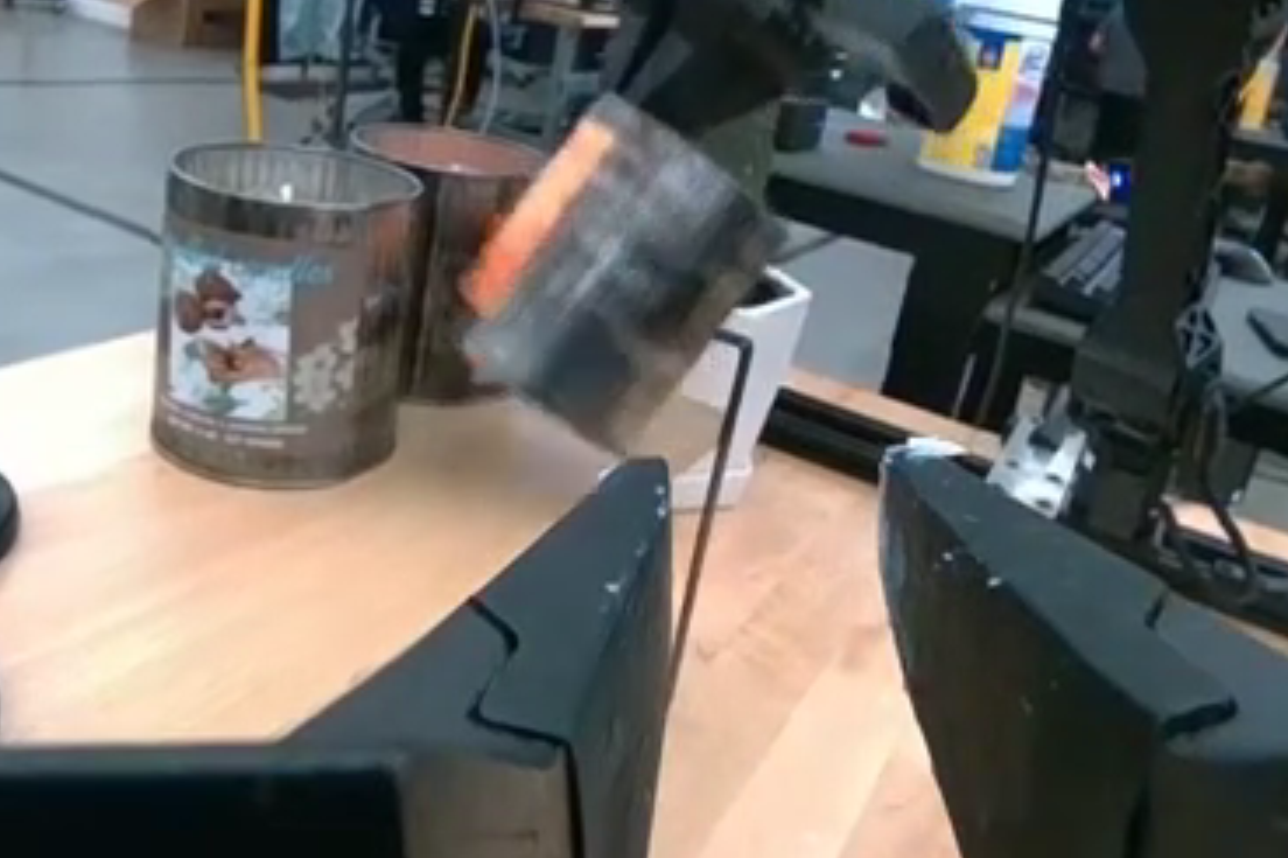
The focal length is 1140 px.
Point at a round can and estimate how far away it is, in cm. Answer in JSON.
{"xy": [285, 215], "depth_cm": 31.4}
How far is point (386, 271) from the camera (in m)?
0.343
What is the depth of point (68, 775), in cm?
3.5
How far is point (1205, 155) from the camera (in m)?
0.620
